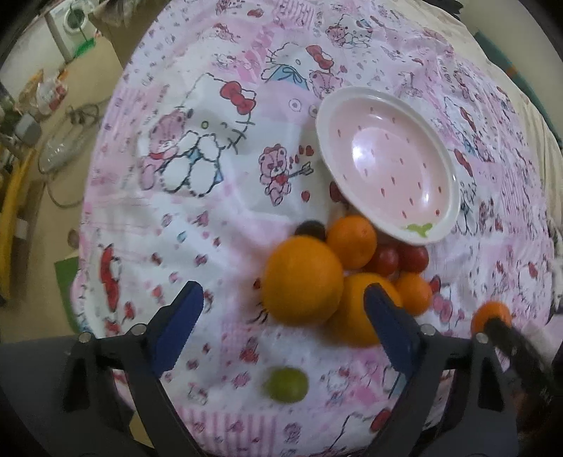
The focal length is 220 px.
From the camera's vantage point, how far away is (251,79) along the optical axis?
0.199 meters

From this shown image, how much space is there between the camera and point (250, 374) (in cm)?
13.8

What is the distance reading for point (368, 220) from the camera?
0.165 m

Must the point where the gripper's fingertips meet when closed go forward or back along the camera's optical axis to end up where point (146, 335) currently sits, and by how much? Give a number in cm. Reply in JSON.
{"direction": "back", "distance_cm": 7.0}

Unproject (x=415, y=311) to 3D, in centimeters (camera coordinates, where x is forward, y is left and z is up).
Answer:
(15.3, -11.6, -7.5)

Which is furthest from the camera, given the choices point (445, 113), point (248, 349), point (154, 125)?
point (445, 113)

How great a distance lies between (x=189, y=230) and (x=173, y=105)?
132 millimetres

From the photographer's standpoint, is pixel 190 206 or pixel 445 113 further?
pixel 445 113

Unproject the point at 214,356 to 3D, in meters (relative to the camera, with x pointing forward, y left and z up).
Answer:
(0.134, 0.051, -0.097)

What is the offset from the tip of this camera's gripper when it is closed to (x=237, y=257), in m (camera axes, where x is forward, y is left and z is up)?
(0.029, 0.034, 0.011)

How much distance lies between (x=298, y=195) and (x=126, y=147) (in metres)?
0.197

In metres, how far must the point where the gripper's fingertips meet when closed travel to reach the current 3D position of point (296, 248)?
0.023

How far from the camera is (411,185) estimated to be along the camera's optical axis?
0.221 metres

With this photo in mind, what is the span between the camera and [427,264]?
175 millimetres

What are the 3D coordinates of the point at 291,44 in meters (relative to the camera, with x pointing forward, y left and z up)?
(0.242, -0.013, 0.274)

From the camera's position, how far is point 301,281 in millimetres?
122

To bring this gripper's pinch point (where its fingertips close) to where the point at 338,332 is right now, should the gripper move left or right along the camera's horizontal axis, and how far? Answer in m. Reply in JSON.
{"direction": "right", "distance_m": 0.041}

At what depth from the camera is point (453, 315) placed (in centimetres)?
17.4

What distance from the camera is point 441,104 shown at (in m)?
0.273

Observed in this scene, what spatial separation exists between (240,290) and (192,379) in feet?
0.277

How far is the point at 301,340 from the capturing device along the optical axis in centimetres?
15.4

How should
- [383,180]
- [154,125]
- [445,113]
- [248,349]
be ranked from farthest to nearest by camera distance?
1. [445,113]
2. [383,180]
3. [154,125]
4. [248,349]

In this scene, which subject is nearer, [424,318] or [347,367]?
[347,367]

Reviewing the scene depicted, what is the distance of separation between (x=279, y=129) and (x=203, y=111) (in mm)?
75

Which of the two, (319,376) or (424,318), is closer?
(319,376)

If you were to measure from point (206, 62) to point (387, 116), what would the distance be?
23.4 cm

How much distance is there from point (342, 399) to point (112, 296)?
215 mm
